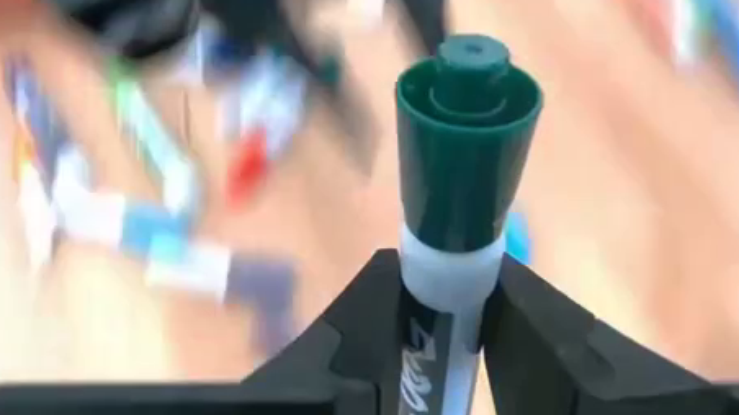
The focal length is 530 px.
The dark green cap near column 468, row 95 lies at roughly 7 centimeters from the camera.
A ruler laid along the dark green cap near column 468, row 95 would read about 3 centimeters.
